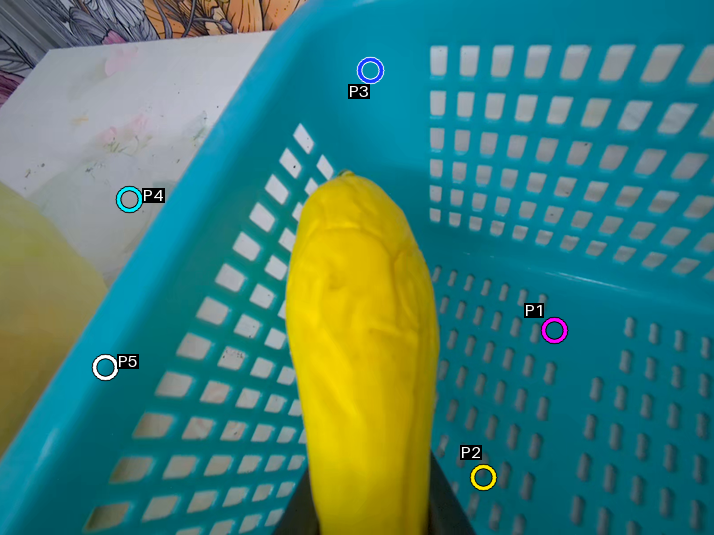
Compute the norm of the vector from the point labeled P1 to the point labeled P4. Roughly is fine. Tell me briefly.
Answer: Roughly 343 mm.
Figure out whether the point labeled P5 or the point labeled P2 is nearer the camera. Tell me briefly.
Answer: The point labeled P5 is closest.
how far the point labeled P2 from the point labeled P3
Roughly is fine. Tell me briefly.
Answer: Estimated: 160 mm.
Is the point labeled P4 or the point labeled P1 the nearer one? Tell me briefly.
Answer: The point labeled P1, it seems.
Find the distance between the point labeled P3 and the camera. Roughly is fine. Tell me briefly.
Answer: Roughly 113 mm from the viewpoint.
